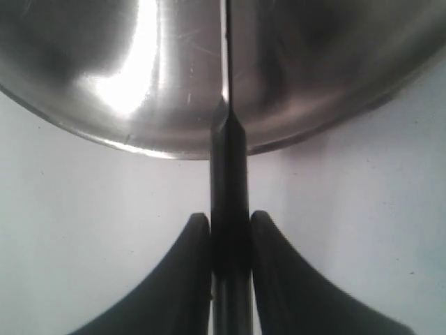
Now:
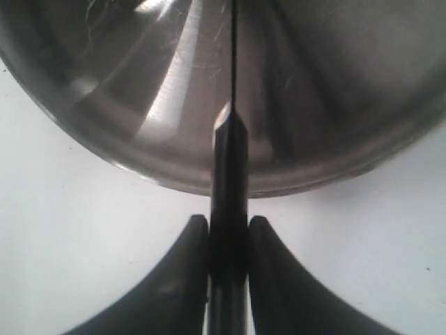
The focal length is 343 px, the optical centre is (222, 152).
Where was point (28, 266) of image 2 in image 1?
[25, 265]
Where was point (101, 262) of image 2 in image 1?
[99, 255]
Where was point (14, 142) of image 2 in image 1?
out of view
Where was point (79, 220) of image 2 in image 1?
[70, 209]
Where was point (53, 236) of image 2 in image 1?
[46, 229]
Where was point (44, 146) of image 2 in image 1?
[23, 127]
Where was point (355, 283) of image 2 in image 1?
[394, 264]
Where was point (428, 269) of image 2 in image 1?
out of view
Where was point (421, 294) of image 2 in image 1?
out of view
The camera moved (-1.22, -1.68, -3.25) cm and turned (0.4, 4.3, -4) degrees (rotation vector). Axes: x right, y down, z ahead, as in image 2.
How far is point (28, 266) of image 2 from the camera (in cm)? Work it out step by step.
In image 1: (25, 265)
Lens distortion: small
Without the rotation = (25, 265) rotated by (-0.4, -4.3, 4) degrees = (-19, 258)
Disparity in x = -19 - 28 = -47 px
Pixels from centre = -19 - 222 = -241 px
Depth = (focal length * move right - pixels from centre * move ahead) / disparity = (343 * (-1.22) - (-241) * (-3.25)) / (-47) = (-418.46 - 783.25) / (-47) = -1201.71 / (-47) = 25.6 cm
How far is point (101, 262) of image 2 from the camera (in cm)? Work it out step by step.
In image 1: (99, 255)
Lens distortion: small
Without the rotation = (99, 255) rotated by (-0.4, -4.3, 4) degrees = (61, 251)
Disparity in x = 61 - 101 = -40 px
Pixels from centre = 61 - 222 = -161 px
Depth = (focal length * move right - pixels from centre * move ahead) / disparity = (343 * (-1.22) - (-161) * (-3.25)) / (-40) = (-418.46 - 523.25) / (-40) = -941.71 / (-40) = 23.5 cm
